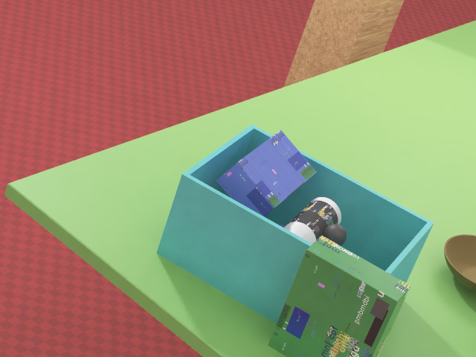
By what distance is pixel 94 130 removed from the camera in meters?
3.990

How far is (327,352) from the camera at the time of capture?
1.980m

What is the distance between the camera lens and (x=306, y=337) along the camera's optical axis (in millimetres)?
1990

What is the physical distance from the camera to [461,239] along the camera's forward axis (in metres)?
2.423

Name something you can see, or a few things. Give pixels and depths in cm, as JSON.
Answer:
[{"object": "ball", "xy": [335, 233], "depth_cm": 210.1}]

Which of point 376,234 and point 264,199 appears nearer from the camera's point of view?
point 264,199

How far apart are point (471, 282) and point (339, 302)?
1.493 ft

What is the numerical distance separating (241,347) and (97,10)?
290.8cm

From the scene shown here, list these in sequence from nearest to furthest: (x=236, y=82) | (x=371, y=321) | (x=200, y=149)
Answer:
(x=371, y=321) < (x=200, y=149) < (x=236, y=82)

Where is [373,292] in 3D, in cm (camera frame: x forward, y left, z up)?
(189.8, -20.8, -17.5)

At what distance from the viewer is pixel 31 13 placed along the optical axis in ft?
14.870

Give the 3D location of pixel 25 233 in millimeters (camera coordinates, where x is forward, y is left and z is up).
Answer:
(3435, 590, -154)

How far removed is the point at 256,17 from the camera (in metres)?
5.088

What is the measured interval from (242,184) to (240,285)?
0.563ft

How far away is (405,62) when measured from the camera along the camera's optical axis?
10.297 feet

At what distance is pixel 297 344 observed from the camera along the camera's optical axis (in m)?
2.004

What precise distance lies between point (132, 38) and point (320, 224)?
8.566 feet

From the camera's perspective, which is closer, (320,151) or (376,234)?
(376,234)
